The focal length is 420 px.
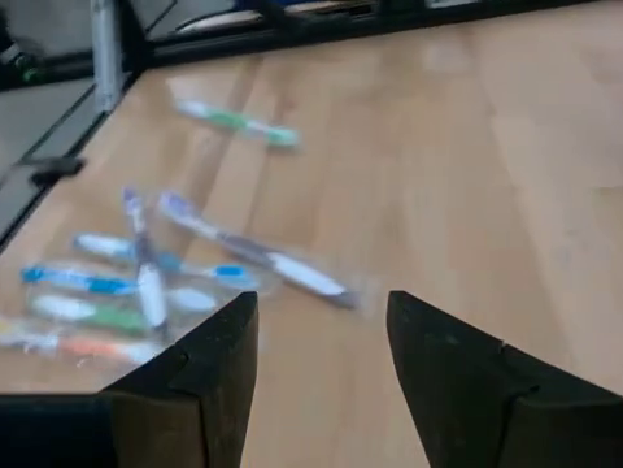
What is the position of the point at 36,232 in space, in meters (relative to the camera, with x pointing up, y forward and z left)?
(0.002, 0.360, 0.249)

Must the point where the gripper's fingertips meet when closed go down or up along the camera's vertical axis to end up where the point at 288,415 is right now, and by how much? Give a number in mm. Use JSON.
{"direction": "down", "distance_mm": 75}

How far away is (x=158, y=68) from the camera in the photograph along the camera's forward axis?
0.581 metres

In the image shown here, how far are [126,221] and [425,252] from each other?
24.5 cm

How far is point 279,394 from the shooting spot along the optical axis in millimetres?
224

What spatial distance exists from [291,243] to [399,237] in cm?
7.5

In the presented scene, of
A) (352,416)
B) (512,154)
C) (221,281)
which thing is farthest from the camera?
(512,154)

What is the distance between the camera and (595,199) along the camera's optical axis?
0.285 m

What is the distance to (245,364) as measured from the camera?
84mm

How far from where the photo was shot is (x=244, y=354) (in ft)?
0.269

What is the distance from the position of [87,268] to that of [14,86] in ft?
1.624

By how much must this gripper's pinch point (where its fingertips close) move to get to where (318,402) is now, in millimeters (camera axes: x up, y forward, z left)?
(-69, 108, -1)

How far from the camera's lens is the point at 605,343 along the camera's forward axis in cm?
21.8

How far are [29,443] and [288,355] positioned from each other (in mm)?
212

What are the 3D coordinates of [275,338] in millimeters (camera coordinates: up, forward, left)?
(-62, 248, 22)

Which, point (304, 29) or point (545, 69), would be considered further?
point (304, 29)

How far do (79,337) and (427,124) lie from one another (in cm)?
32.3

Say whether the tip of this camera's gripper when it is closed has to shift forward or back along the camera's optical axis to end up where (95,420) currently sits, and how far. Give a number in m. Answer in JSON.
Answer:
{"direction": "back", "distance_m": 0.076}

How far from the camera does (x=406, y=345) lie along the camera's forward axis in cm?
9.4

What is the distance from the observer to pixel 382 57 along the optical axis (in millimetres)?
481

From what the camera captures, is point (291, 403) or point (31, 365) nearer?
point (291, 403)

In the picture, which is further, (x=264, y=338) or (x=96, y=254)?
(x=96, y=254)

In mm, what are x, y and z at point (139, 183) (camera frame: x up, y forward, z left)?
(47, 386, 164)

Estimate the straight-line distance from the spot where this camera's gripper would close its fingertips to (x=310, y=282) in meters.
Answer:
0.158

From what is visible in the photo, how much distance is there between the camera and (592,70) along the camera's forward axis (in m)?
0.390

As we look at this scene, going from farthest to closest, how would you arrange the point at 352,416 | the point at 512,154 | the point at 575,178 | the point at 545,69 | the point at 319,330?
the point at 545,69 → the point at 512,154 → the point at 575,178 → the point at 319,330 → the point at 352,416

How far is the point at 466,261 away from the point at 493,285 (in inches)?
0.87
